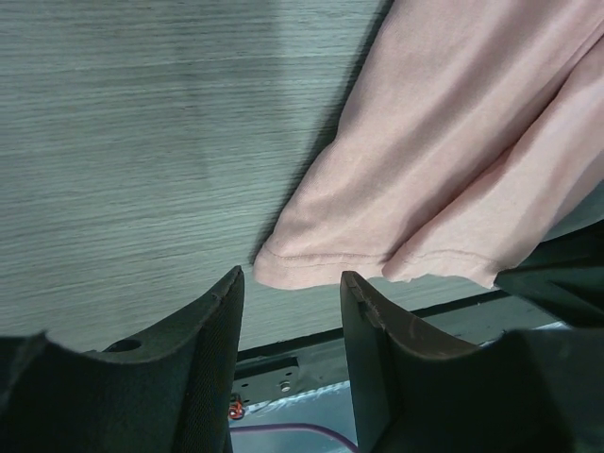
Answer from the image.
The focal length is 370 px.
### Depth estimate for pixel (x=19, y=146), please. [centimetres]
Approximately 13.3 centimetres.

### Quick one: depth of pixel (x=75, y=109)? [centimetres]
Approximately 12.9 centimetres.

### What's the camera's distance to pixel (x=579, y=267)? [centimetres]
Approximately 24.5 centimetres.

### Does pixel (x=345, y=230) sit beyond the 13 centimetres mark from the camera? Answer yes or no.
Yes.

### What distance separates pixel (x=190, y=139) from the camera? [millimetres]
Approximately 151 millimetres.

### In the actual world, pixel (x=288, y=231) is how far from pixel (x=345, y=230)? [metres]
Approximately 0.035 metres.

